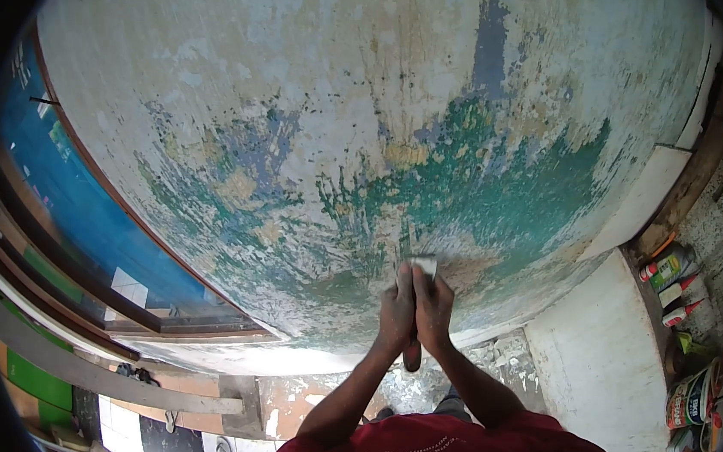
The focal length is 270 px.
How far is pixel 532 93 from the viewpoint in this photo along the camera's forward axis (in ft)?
0.624

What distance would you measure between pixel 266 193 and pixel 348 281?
22.4cm

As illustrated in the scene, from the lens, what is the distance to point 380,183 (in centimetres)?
26.9

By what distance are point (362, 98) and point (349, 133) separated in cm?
3.6

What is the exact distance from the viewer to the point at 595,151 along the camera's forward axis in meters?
0.248

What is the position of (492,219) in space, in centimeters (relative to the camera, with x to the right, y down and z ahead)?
(18.6, -0.9, 34.3)

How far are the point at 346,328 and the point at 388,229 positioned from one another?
0.406 meters

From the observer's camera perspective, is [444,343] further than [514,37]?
Yes

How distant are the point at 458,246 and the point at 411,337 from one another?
0.157 metres

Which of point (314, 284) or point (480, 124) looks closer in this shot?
point (480, 124)

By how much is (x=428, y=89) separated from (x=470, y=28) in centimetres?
6.5

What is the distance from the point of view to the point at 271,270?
0.374m

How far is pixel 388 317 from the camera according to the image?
14.04 inches

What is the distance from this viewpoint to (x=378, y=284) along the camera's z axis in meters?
0.450

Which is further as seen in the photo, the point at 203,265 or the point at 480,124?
the point at 203,265

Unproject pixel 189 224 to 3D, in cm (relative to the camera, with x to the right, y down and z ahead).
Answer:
(-20.9, -0.3, 27.1)

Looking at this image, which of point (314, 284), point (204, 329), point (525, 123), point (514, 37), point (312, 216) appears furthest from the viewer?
point (204, 329)

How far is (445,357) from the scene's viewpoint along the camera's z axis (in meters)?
0.344

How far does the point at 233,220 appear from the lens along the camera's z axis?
27.9cm

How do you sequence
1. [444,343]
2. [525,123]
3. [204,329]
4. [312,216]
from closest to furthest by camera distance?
[525,123] → [312,216] → [444,343] → [204,329]

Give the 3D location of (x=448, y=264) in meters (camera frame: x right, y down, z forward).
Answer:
(0.147, 0.065, 0.428)

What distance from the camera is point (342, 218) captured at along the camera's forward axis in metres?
0.304

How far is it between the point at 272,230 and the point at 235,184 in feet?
0.266
